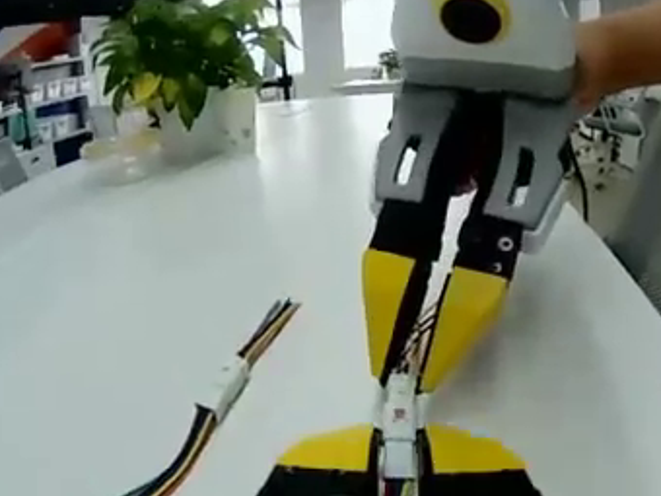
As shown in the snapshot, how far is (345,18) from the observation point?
193.39 inches

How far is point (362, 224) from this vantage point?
35.1 centimetres

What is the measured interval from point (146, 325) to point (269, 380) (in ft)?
0.336

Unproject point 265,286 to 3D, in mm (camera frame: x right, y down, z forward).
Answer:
(-43, 25, 269)

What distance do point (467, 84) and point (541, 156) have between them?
47mm

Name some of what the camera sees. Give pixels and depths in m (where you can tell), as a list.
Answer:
- spare joined cable (222, 391)
- potted plant (185, 55): 0.627 m

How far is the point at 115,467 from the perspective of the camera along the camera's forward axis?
0.139 meters

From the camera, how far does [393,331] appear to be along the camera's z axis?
14.8 centimetres

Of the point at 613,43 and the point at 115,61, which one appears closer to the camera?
the point at 613,43

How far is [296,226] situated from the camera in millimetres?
363

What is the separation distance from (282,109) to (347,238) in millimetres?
1244

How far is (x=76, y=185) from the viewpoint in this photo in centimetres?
71.1

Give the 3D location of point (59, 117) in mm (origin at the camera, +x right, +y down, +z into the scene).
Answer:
(-3765, -1672, 4492)

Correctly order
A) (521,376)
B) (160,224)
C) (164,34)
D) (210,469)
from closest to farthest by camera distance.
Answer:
1. (210,469)
2. (521,376)
3. (160,224)
4. (164,34)

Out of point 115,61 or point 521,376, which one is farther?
point 115,61

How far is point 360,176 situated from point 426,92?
0.321 metres

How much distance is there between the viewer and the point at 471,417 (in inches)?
5.88

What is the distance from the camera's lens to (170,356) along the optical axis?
0.208 metres
